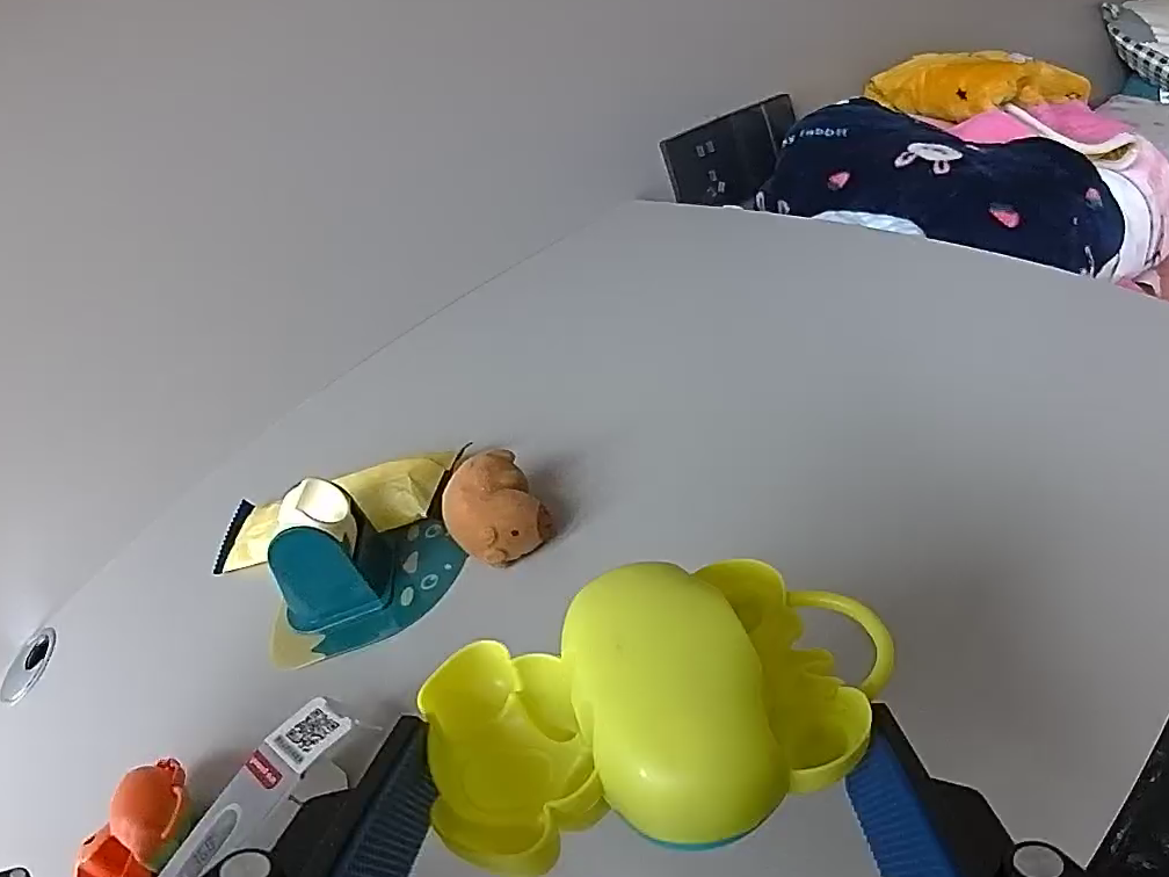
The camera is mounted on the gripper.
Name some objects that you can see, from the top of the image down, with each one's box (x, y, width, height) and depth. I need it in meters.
1. navy blue blanket: [755, 99, 370, 176]; 0.411 m
2. brown plush keychain: [441, 448, 112, 119]; 0.255 m

